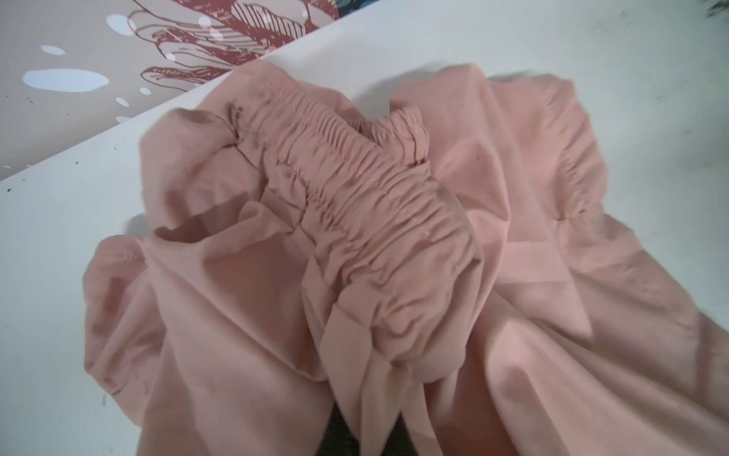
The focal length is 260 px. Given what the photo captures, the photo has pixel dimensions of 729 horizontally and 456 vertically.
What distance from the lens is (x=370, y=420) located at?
65 millimetres

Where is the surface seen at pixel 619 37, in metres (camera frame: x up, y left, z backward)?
(0.135, -0.200, -0.200)

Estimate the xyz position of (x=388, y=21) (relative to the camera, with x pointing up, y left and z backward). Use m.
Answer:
(0.182, -0.025, -0.249)

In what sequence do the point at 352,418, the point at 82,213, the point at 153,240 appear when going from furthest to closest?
the point at 82,213, the point at 153,240, the point at 352,418

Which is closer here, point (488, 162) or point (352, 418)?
point (352, 418)

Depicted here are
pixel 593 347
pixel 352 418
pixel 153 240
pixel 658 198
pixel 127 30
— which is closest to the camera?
pixel 352 418

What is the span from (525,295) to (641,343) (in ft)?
0.21

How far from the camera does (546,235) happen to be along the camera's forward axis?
153 millimetres

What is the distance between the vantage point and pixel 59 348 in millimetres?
247

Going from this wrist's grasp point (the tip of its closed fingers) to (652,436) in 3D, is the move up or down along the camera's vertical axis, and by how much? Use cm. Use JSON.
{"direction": "down", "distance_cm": 4.1}

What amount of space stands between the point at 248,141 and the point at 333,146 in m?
0.04

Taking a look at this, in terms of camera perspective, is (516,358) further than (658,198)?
No

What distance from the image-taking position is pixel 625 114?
0.19 m

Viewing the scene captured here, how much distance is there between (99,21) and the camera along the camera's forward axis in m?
0.23

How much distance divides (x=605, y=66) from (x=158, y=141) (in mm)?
302

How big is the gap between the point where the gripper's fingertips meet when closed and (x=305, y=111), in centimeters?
9.9

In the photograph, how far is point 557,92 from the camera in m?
0.19

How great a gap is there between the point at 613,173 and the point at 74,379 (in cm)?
47.4

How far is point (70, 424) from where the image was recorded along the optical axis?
8.94 inches

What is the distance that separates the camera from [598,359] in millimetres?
134

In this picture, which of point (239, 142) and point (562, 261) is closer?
point (239, 142)

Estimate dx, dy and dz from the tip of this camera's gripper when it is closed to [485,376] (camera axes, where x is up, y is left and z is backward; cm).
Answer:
(-2.0, -6.1, -3.3)

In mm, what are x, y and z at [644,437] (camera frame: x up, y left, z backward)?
(-93, -130, -118)

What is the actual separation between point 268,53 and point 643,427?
0.39 metres

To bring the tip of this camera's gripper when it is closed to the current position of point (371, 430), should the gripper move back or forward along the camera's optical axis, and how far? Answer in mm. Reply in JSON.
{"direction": "back", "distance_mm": 32}

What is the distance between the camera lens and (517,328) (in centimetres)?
12.8

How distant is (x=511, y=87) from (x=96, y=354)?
34.2 centimetres
